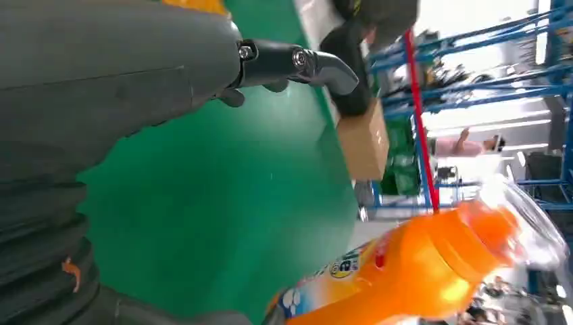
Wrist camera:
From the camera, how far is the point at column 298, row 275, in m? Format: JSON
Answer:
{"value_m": 0.67}
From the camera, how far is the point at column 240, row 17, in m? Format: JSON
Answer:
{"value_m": 0.55}
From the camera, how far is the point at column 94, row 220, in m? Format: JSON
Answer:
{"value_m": 0.30}
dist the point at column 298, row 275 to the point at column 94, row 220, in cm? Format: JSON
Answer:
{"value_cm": 48}
